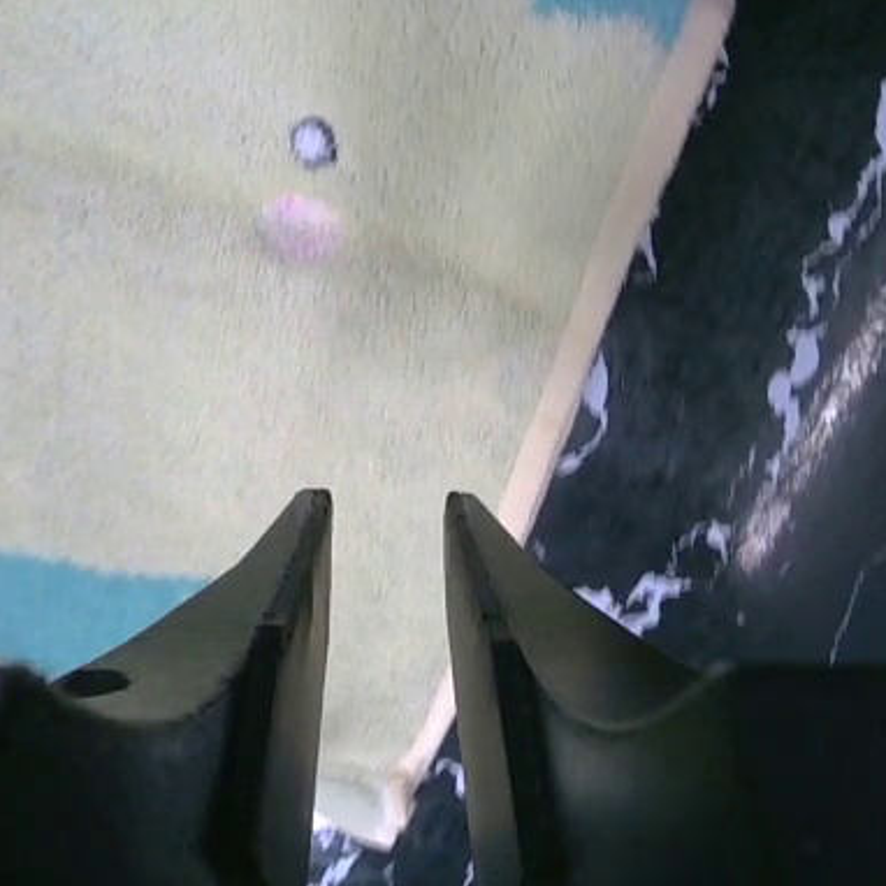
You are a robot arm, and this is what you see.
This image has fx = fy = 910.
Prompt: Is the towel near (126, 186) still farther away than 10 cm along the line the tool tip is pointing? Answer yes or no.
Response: no

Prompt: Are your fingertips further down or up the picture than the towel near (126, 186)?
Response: The fingertips are further down in the picture.

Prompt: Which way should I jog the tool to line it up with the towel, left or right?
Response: I'm going with left.

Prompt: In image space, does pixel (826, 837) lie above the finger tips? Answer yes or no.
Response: No.

